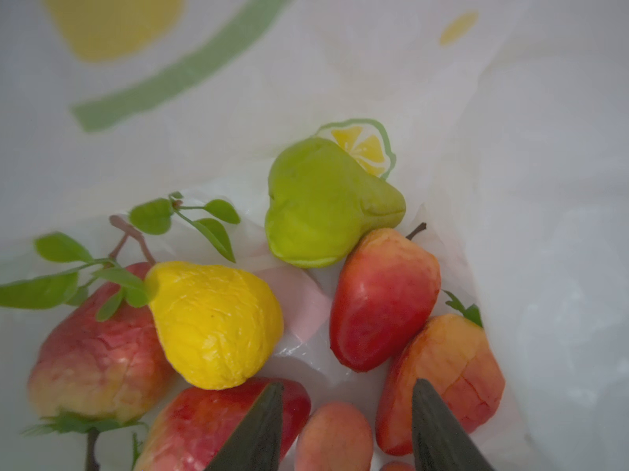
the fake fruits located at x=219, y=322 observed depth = 11.7 cm.
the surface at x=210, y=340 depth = 11.5 cm.
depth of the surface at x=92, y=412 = 12.4 cm.
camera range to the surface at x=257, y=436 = 6.9 cm.
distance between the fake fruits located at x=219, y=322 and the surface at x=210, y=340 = 0.8 cm.
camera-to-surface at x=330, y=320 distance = 13.7 cm.
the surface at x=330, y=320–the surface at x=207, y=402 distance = 6.7 cm.
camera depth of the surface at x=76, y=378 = 12.3 cm.
